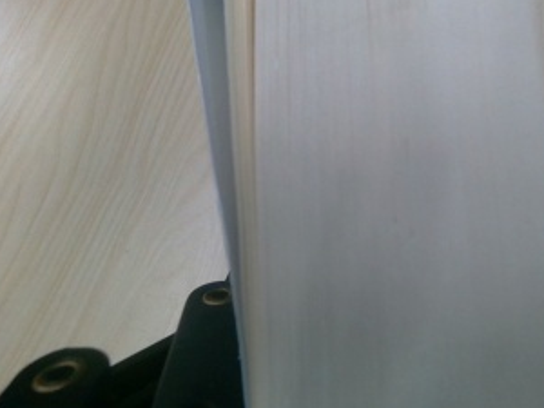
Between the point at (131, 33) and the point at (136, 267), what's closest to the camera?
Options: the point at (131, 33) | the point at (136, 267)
the point at (136, 267)
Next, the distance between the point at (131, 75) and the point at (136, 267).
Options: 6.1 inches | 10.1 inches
6.1 inches
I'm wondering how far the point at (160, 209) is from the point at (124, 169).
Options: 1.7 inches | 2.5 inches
1.7 inches
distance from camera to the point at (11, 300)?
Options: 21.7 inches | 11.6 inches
11.6 inches
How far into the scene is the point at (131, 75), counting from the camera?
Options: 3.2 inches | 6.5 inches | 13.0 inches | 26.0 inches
13.0 inches
